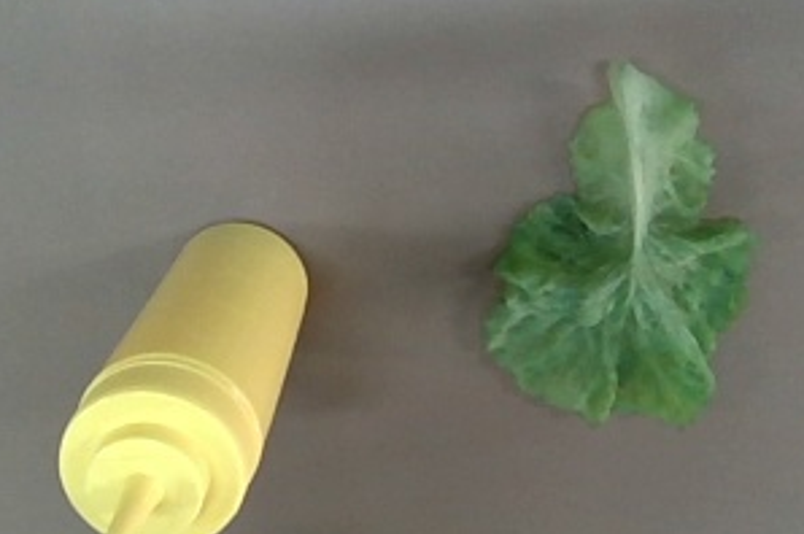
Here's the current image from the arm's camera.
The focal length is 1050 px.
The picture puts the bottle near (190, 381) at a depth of 34.3cm.
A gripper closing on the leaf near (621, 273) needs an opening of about 10.8cm.
